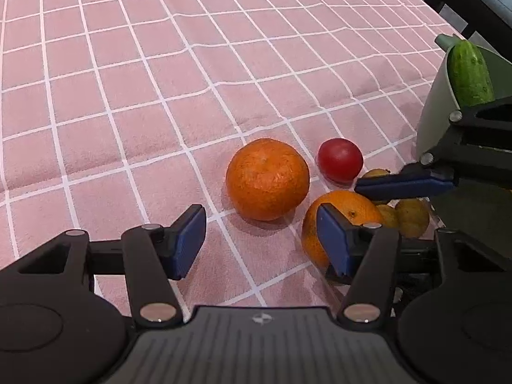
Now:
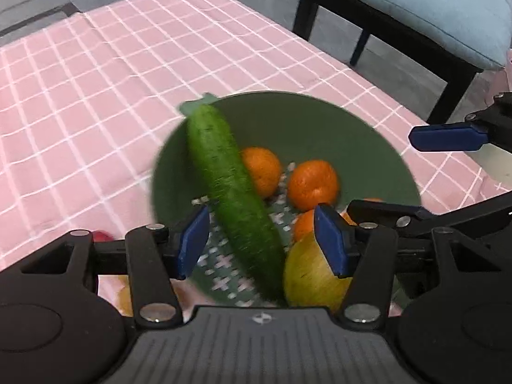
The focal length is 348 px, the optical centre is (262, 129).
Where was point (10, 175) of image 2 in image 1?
[193, 56]
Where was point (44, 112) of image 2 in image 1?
[228, 6]
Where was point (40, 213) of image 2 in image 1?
[242, 105]
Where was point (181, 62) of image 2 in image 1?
[362, 8]
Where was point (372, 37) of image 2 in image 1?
hidden
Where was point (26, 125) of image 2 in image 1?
[206, 12]
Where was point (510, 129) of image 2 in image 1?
on the gripper
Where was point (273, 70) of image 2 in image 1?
hidden
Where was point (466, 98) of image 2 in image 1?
out of view
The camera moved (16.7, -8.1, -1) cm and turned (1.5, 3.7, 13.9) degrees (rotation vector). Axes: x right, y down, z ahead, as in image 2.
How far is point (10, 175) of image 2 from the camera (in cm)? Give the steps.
In image 1: (193, 56)
Lens distortion: too large to triangulate
Depth ≈ 27.7 cm
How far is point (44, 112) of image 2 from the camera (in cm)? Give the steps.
In image 1: (228, 6)
Lens distortion: too large to triangulate
Depth ≈ 34.1 cm
